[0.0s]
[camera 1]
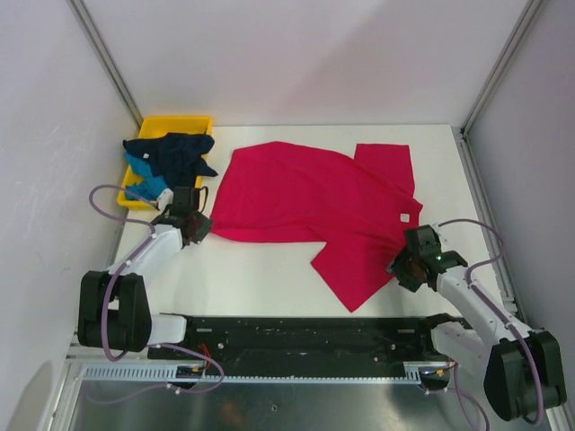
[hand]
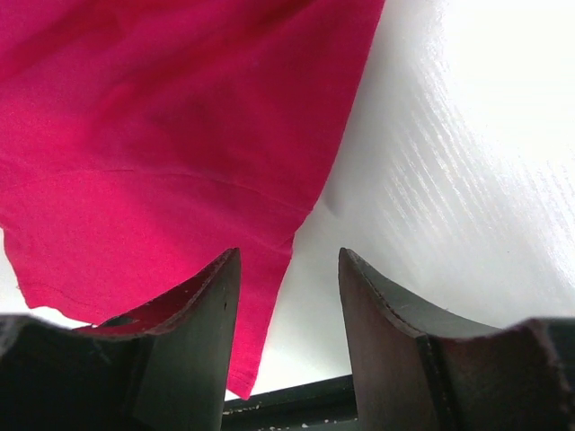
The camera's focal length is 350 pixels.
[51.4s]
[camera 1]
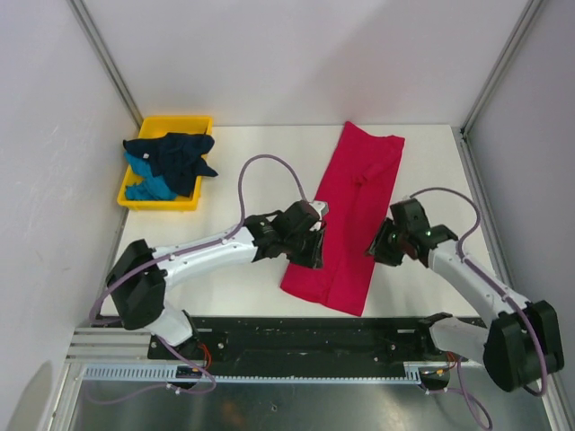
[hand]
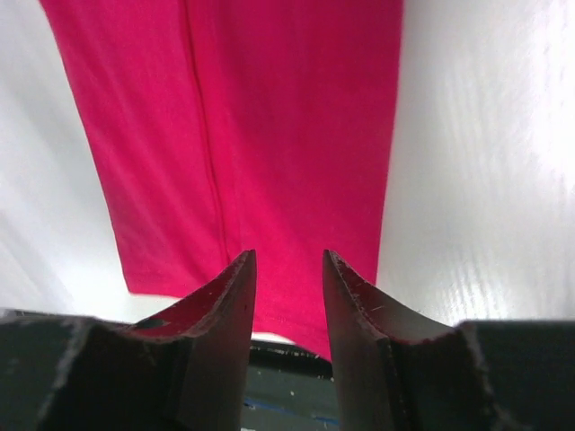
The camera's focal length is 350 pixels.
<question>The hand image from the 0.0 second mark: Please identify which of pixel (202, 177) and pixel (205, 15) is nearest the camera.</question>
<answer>Pixel (205, 15) is closer to the camera.</answer>
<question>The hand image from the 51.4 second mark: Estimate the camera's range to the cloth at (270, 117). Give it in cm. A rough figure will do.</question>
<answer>21 cm, roughly.</answer>
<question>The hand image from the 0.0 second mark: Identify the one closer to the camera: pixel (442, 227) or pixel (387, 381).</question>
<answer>Pixel (387, 381) is closer to the camera.</answer>
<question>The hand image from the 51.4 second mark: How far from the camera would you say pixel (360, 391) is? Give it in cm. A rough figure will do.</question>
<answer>Roughly 6 cm from the viewpoint.</answer>
